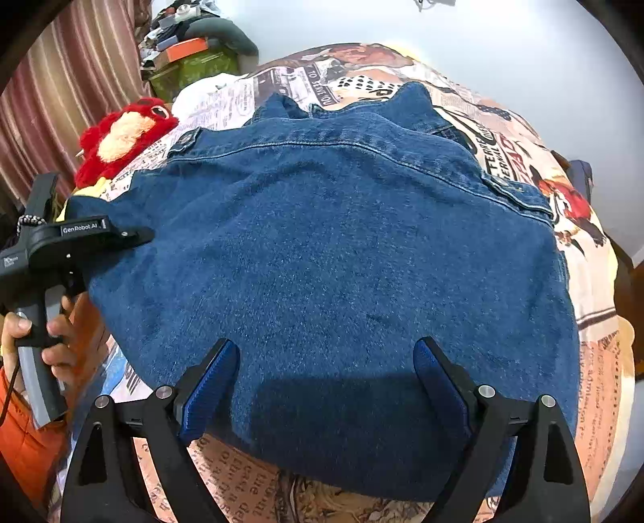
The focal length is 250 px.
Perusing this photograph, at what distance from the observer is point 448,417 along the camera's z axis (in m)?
0.070

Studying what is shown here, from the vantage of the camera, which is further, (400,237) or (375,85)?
(375,85)

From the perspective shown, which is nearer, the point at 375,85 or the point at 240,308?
the point at 240,308

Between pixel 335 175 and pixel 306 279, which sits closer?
pixel 306 279

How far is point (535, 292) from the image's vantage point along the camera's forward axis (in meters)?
0.115

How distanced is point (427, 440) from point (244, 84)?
0.605 m

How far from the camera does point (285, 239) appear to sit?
0.457ft

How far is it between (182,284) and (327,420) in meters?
0.118

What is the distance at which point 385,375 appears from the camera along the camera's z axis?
105 mm

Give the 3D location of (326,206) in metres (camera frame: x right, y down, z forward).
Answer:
(0.001, -0.040, 0.149)

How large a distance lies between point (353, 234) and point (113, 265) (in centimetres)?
21.0

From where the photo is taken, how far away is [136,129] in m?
0.365

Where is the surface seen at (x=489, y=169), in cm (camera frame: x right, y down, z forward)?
(15.8, -9.8, 18.4)

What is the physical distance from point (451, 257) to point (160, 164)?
1.304ft

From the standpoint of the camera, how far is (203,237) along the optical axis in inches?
6.07

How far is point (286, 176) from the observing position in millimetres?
157

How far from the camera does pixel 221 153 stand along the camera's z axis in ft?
0.632
